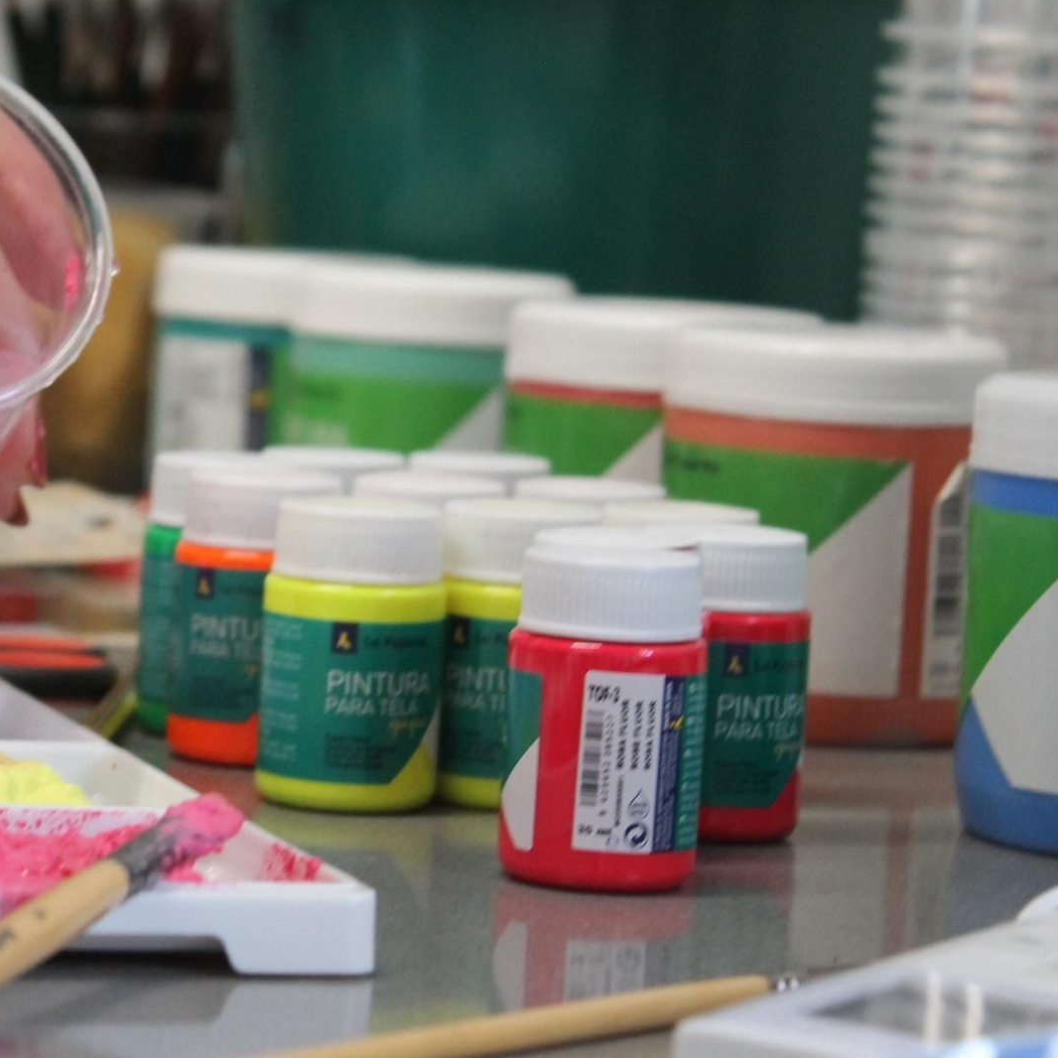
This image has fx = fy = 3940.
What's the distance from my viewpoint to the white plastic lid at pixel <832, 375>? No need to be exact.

843 mm.

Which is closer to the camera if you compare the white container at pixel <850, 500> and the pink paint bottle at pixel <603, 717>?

The pink paint bottle.

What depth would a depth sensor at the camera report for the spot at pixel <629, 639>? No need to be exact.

721 mm.

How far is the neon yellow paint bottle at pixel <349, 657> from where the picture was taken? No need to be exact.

772 mm.

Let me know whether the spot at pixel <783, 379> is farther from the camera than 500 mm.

Yes.

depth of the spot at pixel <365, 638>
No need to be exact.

772 mm.

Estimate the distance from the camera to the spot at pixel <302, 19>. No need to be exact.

1132 mm.

